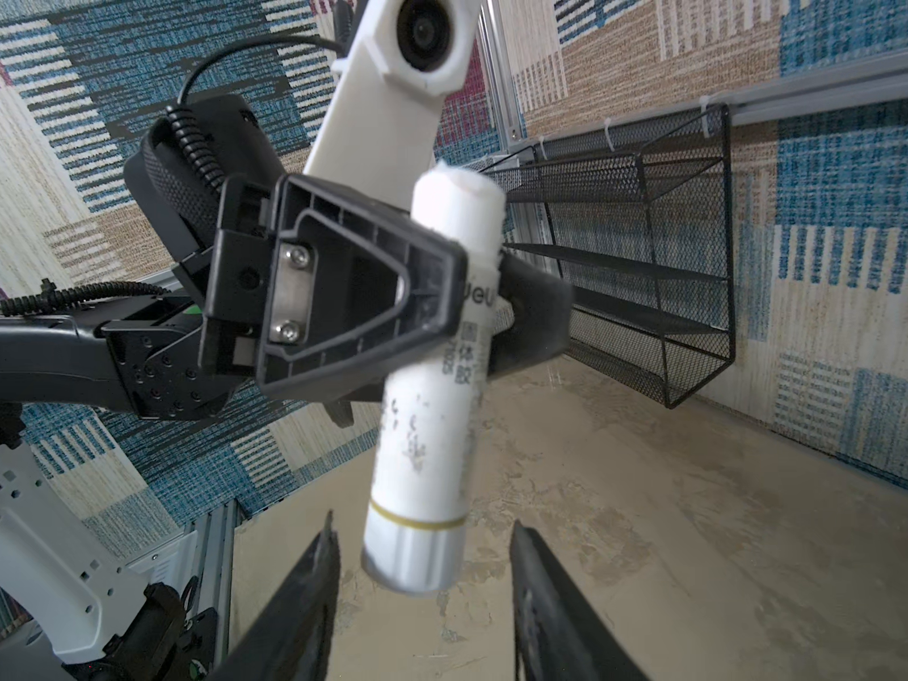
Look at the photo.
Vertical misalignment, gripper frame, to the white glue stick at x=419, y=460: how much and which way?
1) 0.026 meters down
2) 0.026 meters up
2)
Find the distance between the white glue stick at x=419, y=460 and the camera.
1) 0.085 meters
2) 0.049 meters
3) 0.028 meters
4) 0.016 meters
1)
